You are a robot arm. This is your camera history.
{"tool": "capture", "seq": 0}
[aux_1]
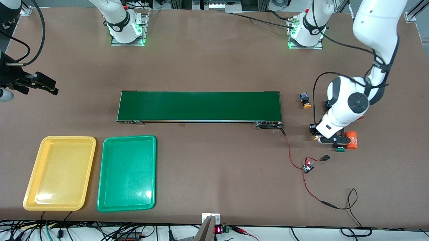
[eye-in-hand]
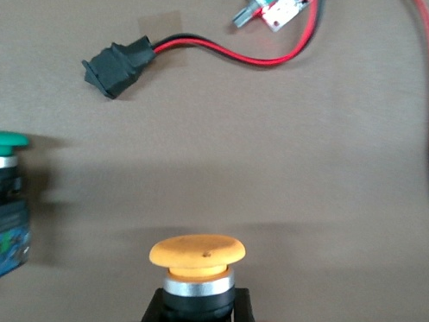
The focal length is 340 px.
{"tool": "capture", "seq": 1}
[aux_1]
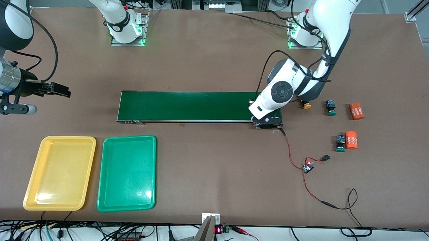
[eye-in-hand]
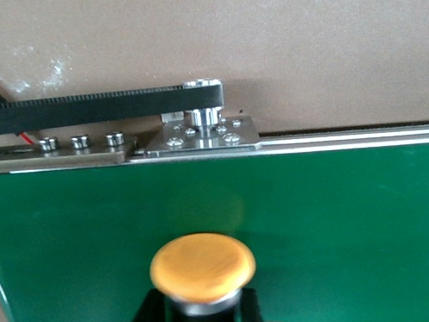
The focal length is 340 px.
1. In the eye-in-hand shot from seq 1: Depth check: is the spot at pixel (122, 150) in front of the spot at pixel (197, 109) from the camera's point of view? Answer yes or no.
Yes.
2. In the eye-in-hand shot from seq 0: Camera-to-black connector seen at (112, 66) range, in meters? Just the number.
0.178
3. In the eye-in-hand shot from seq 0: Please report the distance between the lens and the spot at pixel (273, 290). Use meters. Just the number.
0.192
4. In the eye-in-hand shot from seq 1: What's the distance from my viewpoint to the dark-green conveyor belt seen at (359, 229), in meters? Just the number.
0.146
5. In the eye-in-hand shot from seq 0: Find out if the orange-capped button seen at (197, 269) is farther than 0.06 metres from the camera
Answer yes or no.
Yes.
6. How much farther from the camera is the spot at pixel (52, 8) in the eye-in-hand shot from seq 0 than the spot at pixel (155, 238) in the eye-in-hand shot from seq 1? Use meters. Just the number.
0.041
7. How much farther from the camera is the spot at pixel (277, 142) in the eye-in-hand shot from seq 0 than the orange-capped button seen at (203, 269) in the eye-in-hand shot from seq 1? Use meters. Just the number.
0.056
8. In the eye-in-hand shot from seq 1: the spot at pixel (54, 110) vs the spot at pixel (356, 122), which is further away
spot at pixel (356, 122)
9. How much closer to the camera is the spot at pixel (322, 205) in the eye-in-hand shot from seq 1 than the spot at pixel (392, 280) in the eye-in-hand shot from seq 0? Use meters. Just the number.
0.045
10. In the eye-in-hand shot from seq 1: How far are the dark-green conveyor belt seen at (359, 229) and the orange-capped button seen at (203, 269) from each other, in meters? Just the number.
0.072
